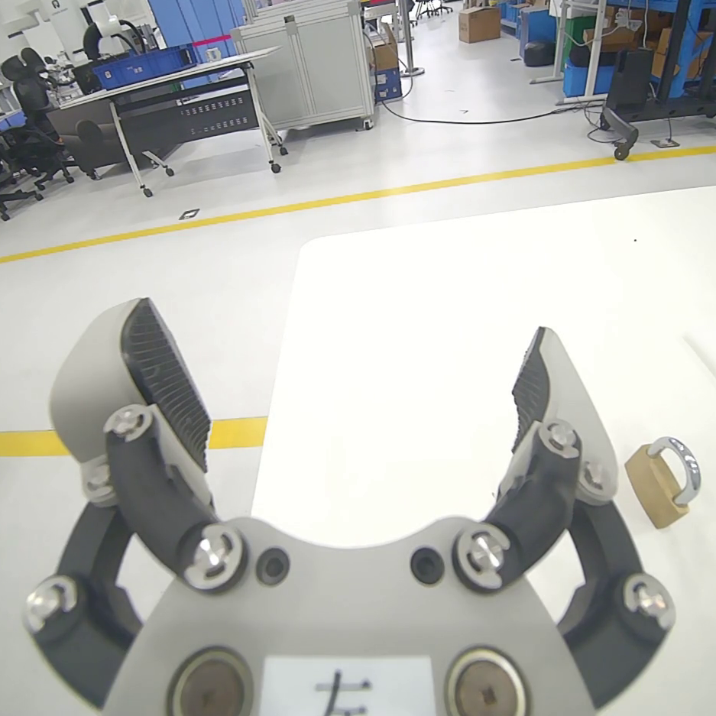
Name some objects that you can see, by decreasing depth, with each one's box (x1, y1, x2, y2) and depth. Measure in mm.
- cardboard box: [459, 7, 501, 43]; 4765 mm
- black office chair: [1, 48, 76, 190]; 3251 mm
- blue plastic bin: [374, 68, 402, 101]; 3240 mm
- cardboard box: [367, 26, 399, 72]; 3092 mm
- blue plastic bin: [563, 59, 614, 97]; 2686 mm
- blue plastic bin: [92, 45, 199, 89]; 2185 mm
- brass padlock: [625, 436, 701, 529]; 222 mm

